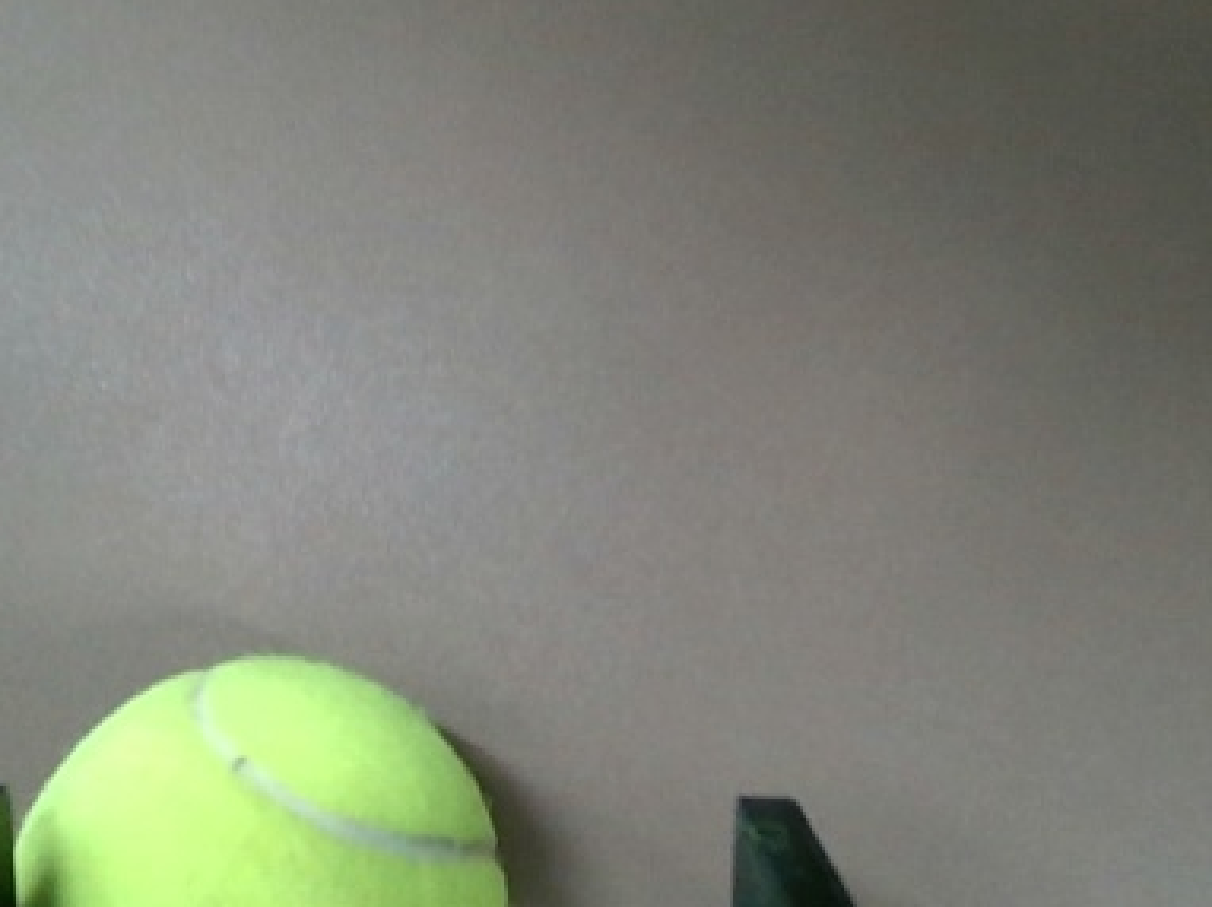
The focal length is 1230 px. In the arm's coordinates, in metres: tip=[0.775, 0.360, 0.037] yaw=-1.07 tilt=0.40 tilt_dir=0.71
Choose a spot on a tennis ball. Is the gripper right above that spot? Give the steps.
Tennis ball: pixel (261, 883)
Where the gripper would land: (383, 825)
Offset right in the image: about -0.013 m
Offset up in the image: about -0.005 m
Image right, in the arm's axes = (cos(yaw), sin(yaw)) = (cos(-1.07), sin(-1.07)) = (0.480, -0.877)
Image up, in the arm's axes = (-sin(yaw), cos(yaw)) = (0.877, 0.480)
Move = offset right * image right + offset up * image up = -0.013 * (0.480, -0.877) + (-0.005) * (0.877, 0.480) = (-0.011, 0.009) m
New position = tip + move = (0.775, 0.360) + (-0.011, 0.009) = (0.764, 0.369) m
Distance to move = sqrt((-0.011)^2 + 0.009^2) = 0.014 m
Lined up (within 0.02 m)? 0.014 < 0.02, so yes
